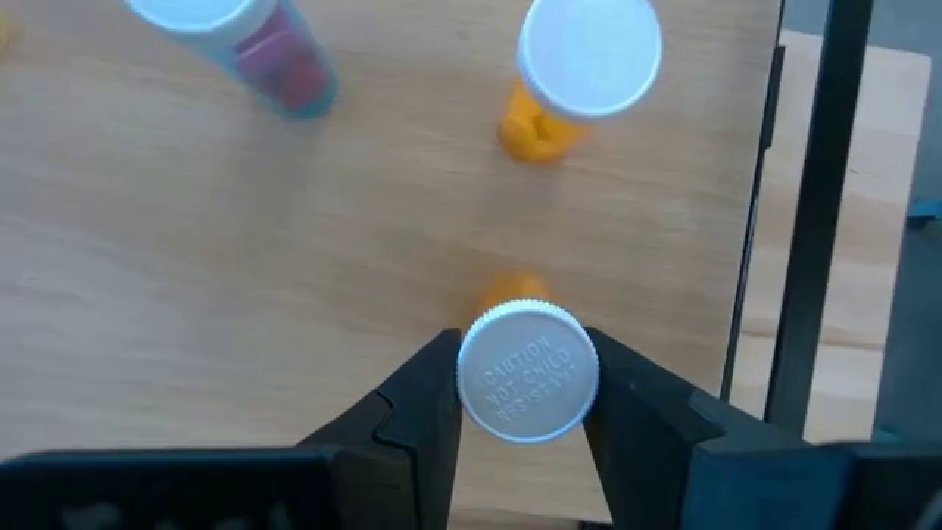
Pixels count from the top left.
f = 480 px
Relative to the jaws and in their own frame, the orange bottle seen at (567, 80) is 5 mm to the right, 57 mm up and 4 mm back.
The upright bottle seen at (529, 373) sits 20 mm from the gripper's fingertips.
